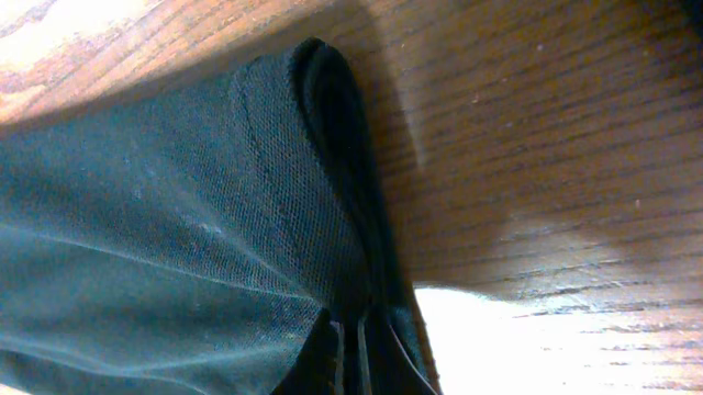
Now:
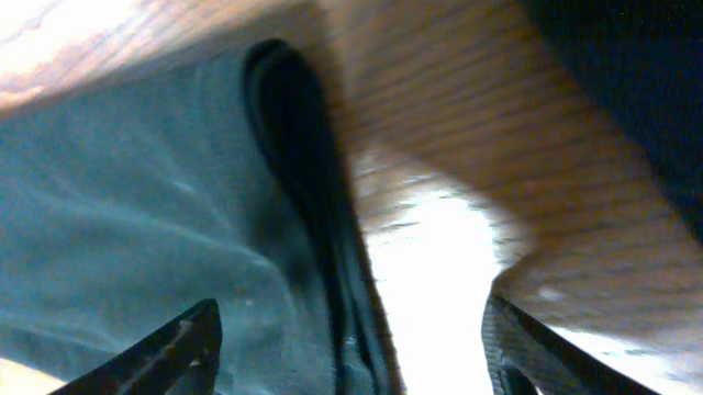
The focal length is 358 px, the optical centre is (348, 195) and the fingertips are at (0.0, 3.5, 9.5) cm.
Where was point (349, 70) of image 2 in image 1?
[404, 83]
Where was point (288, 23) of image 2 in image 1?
[329, 30]
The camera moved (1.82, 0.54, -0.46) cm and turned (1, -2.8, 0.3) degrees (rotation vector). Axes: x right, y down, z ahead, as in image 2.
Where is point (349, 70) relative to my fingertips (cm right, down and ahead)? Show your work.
Match in image 1: (404, 83)
Lens distortion: small
Corrected for the turn = (404, 83) rotated by (-1, 2.8, -0.3) degrees = (421, 89)
Disparity in x = 421 − 349 = 72 px
Pixels from centre = 421 − 348 = 73 px
Depth = (focal length × move right − pixels from centre × move ahead) / disparity = (358 × 1.82 − 73 × (-0.46)) / 72 = (651.56 − (-33.58)) / 72 = 685.14 / 72 = 9.5 cm
Right of the camera = (x − centre x) × depth / focal length = (349 − 348) × 9.5 / 358 = 0.0 cm
Down from the camera = (y − centre y) × depth / focal length = (70 − 195) × 9.5 / 358 = -3.3 cm
Offset = (right, down, depth) − fingertips = (0.0, -3.3, 9.5) − (0.0, 3.5, 9.5) = (0.0, -6.8, 0.0) cm
Between the fingers? no
